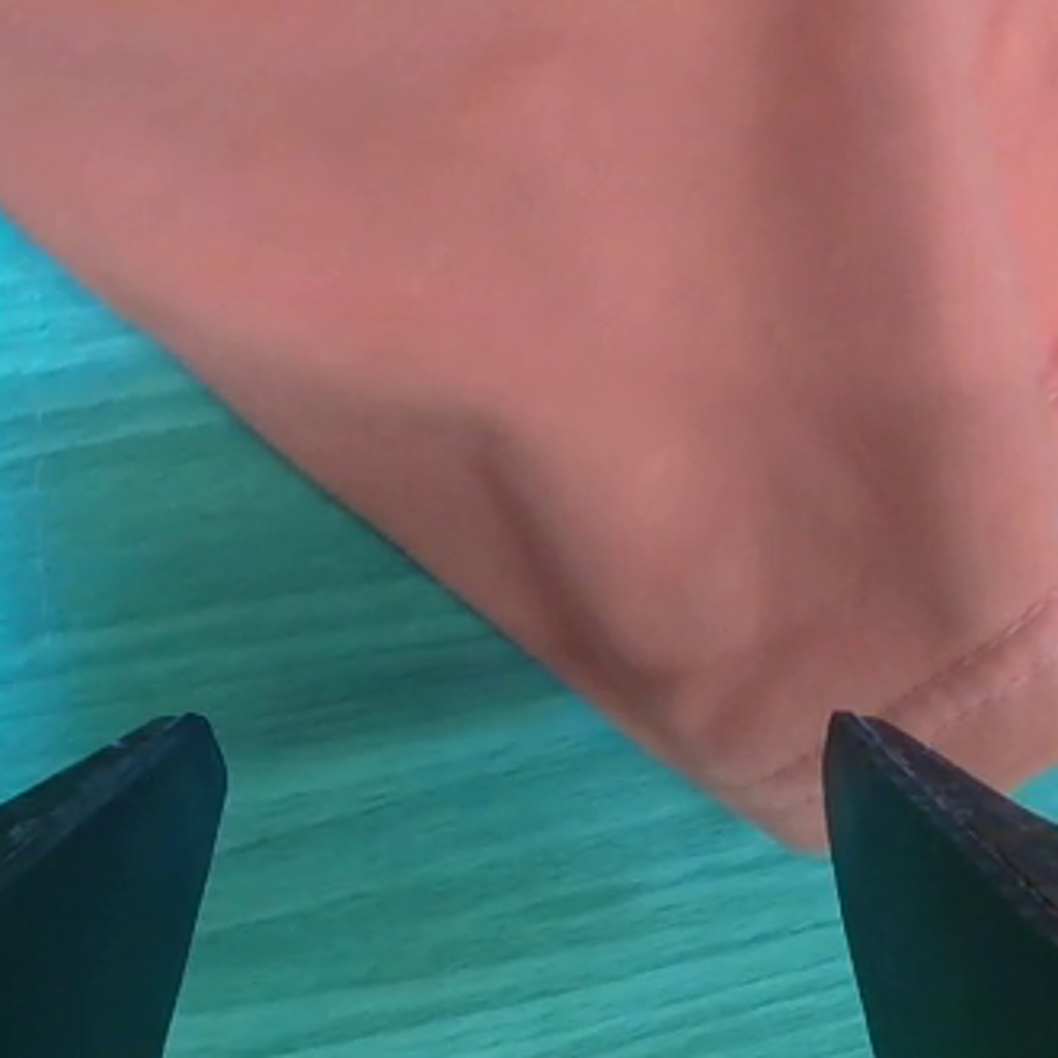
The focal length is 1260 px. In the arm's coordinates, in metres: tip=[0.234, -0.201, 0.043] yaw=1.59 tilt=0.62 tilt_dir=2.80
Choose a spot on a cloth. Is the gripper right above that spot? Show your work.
Cloth: at (704, 218)
Where the gripper would land: (475, 658)
Offset right in the picture ≈ 0.031 m
Offset up in the picture ≈ 0.059 m
Picture right, in the arm's axes = (cos(yaw), sin(yaw)) = (cos(1.59), sin(1.59)) = (-0.019, 1.000)
Picture up, in the arm's axes = (-sin(yaw), cos(yaw)) = (-1.000, -0.019)
Move = offset right * picture right + offset up * picture up = 0.031 * (-0.019, 1.000) + 0.059 * (-1.000, -0.019) = (-0.060, 0.030) m
New position = tip + move = (0.234, -0.201) + (-0.060, 0.030) = (0.174, -0.171) m
Distance to move = sqrt((-0.060)^2 + 0.030^2) = 0.067 m
Lined up (within 0.02 m)? 0.067 >= 0.02, so no
